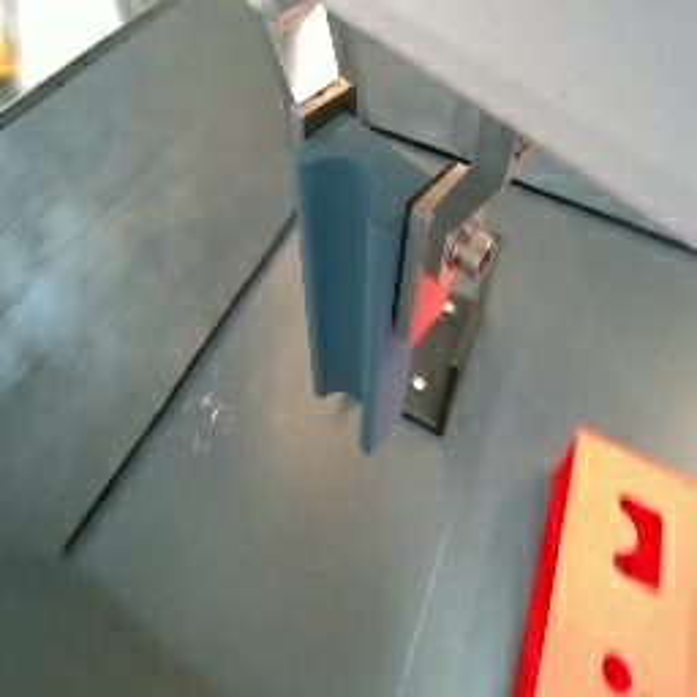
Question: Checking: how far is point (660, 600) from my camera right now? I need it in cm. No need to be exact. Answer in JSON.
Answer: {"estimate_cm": 25}

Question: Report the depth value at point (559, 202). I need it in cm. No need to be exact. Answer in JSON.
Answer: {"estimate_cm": 50}

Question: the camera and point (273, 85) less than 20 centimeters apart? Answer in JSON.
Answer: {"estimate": false}

